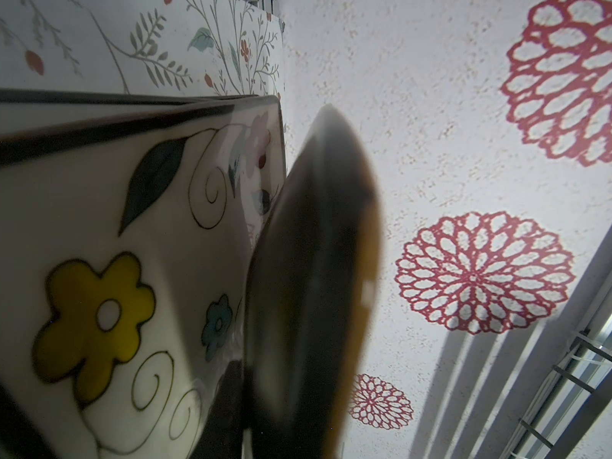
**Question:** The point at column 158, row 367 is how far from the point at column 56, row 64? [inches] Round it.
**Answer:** 5 in.

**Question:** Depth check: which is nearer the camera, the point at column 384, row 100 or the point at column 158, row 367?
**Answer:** The point at column 158, row 367.

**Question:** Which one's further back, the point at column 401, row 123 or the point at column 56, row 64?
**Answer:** The point at column 401, row 123.

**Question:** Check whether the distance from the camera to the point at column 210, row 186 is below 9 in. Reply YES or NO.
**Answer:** YES.

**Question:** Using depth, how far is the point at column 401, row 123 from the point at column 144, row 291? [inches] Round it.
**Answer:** 14 in.

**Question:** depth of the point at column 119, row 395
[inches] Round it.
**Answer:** 4 in.

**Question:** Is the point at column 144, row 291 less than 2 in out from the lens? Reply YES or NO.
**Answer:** NO.

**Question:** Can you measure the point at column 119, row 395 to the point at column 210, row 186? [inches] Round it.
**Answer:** 4 in.

